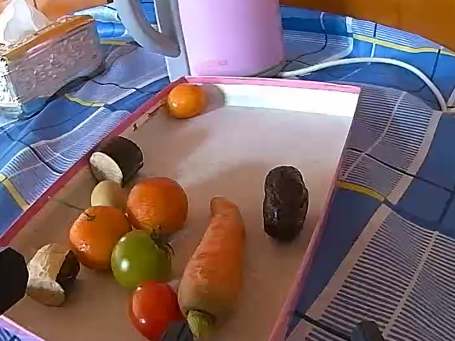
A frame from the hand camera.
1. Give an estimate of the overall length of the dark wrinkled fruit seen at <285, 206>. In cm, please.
Roughly 4.3 cm
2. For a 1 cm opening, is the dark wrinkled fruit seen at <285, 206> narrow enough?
No
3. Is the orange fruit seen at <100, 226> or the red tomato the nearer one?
The red tomato
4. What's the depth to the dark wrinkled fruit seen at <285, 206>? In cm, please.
Roughly 21.3 cm
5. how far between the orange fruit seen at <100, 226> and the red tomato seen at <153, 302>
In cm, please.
Roughly 6.4 cm
